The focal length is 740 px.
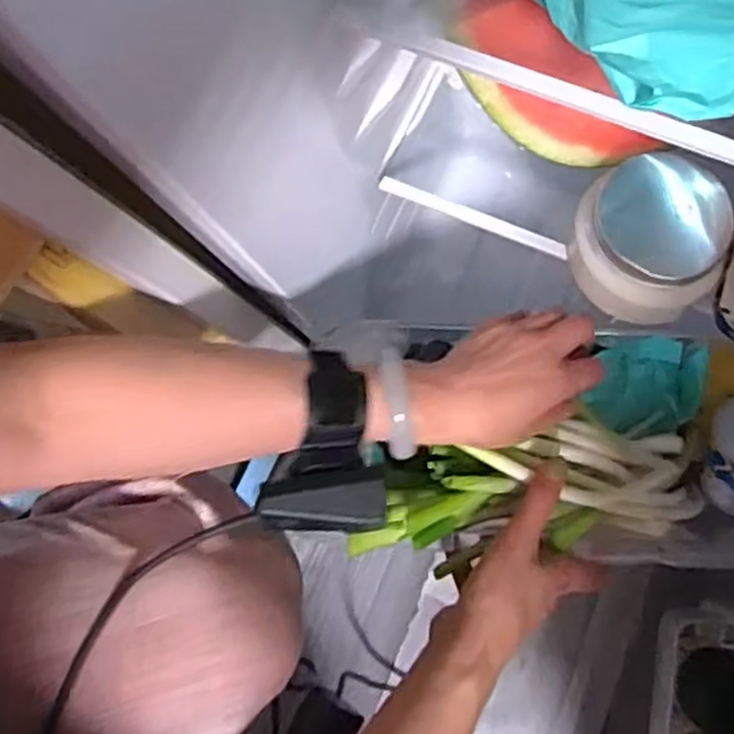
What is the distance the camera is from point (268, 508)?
43.2 cm

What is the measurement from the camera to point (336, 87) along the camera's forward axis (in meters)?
0.398

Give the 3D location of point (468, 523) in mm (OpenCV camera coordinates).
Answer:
(70, 99, 513)

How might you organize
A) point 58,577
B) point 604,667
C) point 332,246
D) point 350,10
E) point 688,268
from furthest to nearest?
point 604,667
point 332,246
point 58,577
point 688,268
point 350,10

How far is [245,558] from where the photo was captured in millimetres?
457

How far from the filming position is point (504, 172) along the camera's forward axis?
2.360ft

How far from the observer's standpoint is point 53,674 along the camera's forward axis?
16.79 inches

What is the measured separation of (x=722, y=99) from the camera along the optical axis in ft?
0.905

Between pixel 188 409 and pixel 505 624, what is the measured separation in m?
0.210

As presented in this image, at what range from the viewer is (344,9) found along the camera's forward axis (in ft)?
1.112

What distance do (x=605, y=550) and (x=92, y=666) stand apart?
306 millimetres

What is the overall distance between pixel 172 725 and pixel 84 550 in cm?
10.2

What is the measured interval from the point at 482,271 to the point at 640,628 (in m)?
0.378

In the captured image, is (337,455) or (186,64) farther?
(337,455)

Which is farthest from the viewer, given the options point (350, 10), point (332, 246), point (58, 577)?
point (332, 246)

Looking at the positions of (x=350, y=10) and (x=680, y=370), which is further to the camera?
(x=680, y=370)

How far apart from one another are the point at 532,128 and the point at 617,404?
8.69 inches

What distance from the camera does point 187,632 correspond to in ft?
1.416

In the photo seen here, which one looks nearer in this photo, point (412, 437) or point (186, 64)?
point (186, 64)

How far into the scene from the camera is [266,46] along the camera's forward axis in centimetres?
30.9

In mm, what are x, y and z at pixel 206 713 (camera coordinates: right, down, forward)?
(-77, 172, 442)

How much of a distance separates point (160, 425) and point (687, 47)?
1.012ft

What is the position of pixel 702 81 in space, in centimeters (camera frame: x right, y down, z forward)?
(13.3, -11.3, 26.4)
